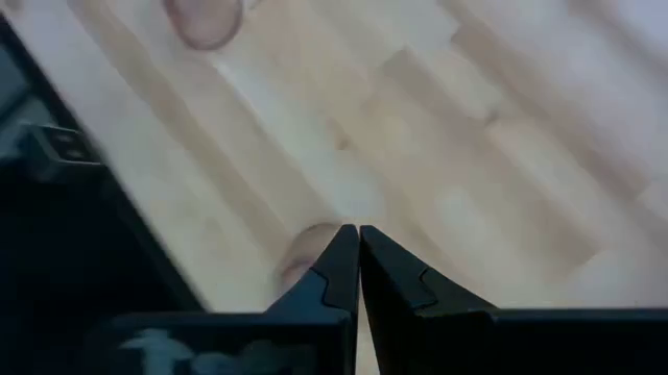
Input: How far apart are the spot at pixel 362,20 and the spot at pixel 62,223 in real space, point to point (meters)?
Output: 0.339 metres
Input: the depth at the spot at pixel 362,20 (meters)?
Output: 0.286 metres
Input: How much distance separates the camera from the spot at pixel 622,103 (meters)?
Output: 0.245 metres
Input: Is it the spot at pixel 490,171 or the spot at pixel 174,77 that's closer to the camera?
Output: the spot at pixel 490,171
